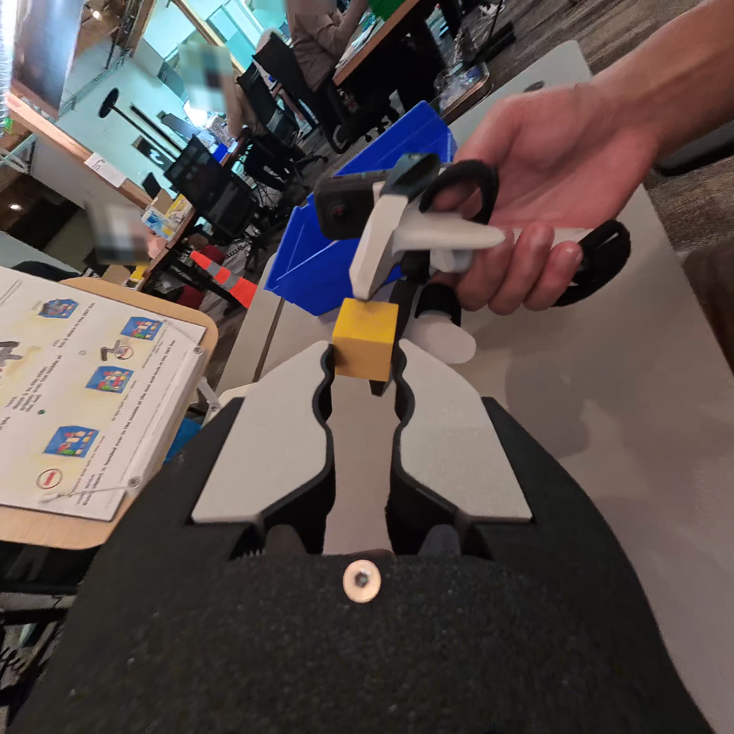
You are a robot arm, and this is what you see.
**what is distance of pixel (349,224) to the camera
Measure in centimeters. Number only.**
24.5

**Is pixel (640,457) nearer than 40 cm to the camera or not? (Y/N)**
Y

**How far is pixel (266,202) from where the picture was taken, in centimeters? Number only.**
419.2

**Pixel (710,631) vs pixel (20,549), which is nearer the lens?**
pixel (710,631)

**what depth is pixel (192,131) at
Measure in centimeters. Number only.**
333.0

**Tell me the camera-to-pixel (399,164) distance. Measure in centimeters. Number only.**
15.5

